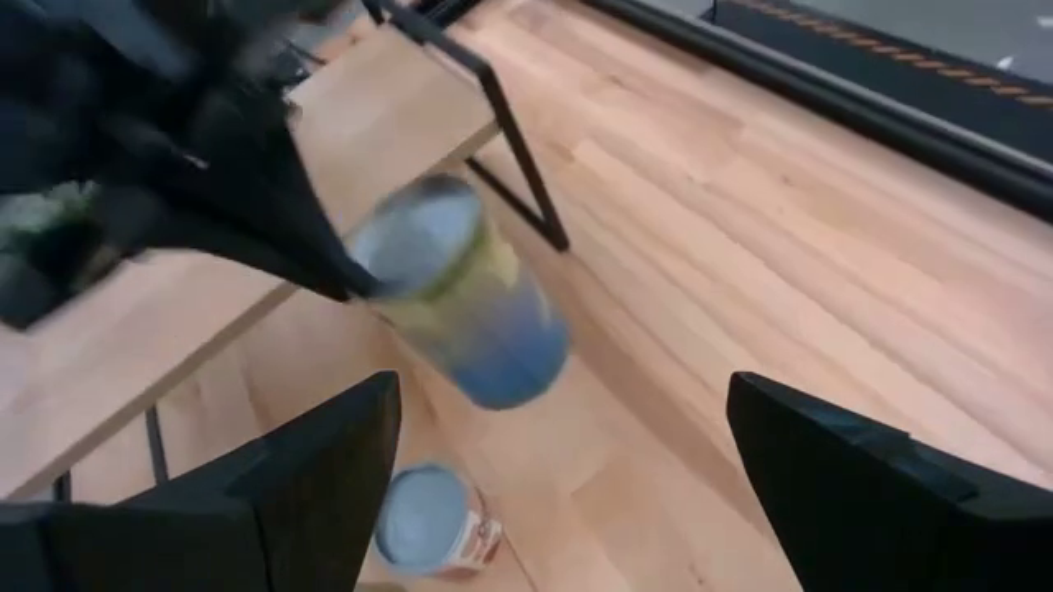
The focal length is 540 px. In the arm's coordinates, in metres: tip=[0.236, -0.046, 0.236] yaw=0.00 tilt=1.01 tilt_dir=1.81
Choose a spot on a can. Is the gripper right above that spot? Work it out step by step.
Can: pixel (464, 300)
Going straight down, the gripper lands at: (696, 567)
Gap right in the image ≈ -0.059 m
Gap up in the image ≈ 0.075 m
Image right, in the arm's axes = (cos(yaw), sin(yaw)) = (cos(0.00), sin(0.00)) = (1.000, 0.000)
Image up, in the arm's axes = (-sin(yaw), cos(yaw)) = (0.000, 1.000)
Move = gap right × image right + gap up × image up = -0.059 × (1.000, 0.000) + 0.075 × (0.000, 1.000) = (-0.059, 0.075) m
New position = tip + move = (0.236, -0.046) + (-0.059, 0.075) = (0.177, 0.029) m
Distance to move = √((-0.059)² + 0.075²) = 0.095 m
Lined up (within 0.02 m)? 0.095 ≥ 0.02, so no
